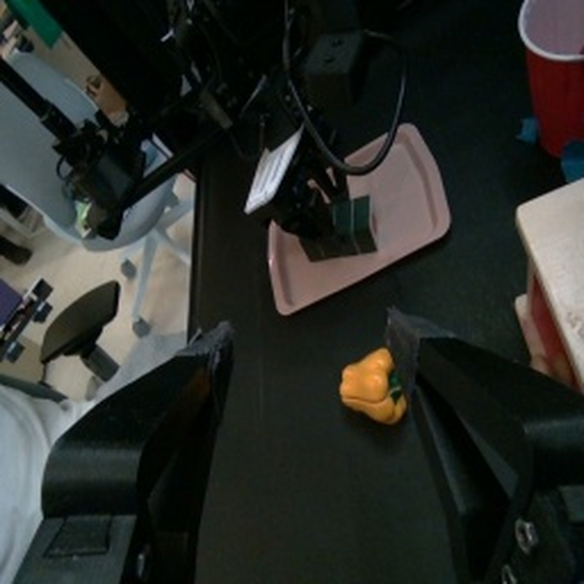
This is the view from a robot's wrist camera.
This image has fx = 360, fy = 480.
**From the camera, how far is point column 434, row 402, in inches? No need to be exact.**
5in

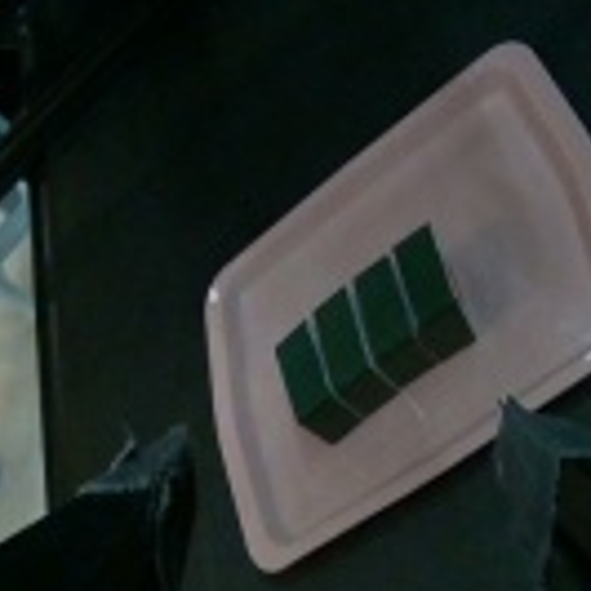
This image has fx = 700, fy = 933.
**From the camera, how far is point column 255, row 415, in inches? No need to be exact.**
16in

